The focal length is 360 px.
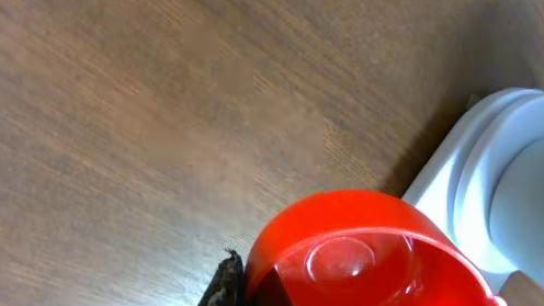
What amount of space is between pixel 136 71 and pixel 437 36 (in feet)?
0.68

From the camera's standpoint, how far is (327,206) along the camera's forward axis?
9.5 cm

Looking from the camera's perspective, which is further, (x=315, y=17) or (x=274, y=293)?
(x=315, y=17)

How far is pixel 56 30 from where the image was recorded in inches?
6.30

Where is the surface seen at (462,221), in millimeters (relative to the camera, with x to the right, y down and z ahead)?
(139, 50, 267)

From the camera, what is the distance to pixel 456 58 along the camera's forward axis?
0.27 metres

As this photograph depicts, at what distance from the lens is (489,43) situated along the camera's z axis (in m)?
0.28

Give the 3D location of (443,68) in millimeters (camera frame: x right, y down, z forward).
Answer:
(126, -62, 268)

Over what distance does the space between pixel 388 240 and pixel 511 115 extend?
202 mm

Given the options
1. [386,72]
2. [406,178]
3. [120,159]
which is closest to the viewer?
[120,159]

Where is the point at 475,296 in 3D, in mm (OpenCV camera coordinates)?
(55, 39, 98)

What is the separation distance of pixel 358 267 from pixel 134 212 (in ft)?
0.43

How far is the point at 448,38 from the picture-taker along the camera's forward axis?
26.3cm

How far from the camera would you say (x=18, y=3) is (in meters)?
0.15

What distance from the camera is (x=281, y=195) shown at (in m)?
0.23

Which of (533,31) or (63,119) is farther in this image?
(533,31)

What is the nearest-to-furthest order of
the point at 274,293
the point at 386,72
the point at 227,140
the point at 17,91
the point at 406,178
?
1. the point at 274,293
2. the point at 17,91
3. the point at 227,140
4. the point at 386,72
5. the point at 406,178

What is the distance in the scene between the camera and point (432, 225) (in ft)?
0.31

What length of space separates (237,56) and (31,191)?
0.420 ft

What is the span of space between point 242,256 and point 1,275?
13.3 cm

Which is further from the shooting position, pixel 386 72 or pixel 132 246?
pixel 386 72

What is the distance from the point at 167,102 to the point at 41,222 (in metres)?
0.09

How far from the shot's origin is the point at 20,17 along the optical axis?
0.15 m
